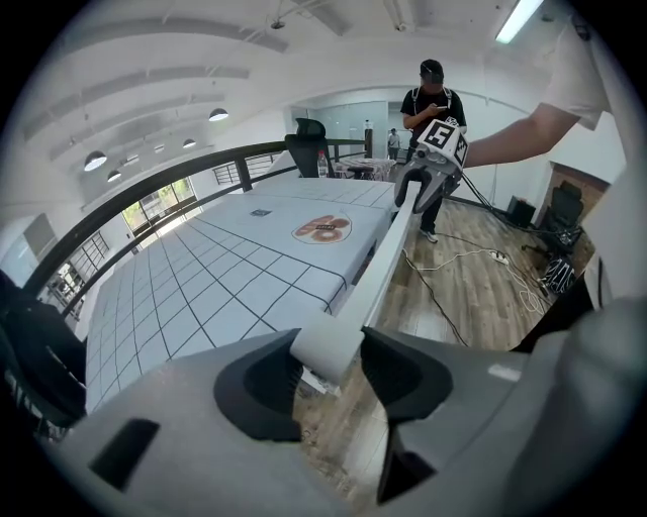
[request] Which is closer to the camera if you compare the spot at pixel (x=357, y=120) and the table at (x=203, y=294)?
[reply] It's the table at (x=203, y=294).
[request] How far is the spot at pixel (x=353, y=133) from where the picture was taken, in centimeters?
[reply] Approximately 355.2 cm.
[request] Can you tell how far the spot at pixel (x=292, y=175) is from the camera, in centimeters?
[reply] I'd estimate 107.7 cm.
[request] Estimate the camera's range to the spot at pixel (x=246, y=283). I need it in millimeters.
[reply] 238 mm from the camera.
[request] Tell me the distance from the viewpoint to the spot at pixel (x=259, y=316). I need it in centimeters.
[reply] Its depth is about 18.8 cm.
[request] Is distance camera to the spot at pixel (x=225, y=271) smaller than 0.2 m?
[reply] No.
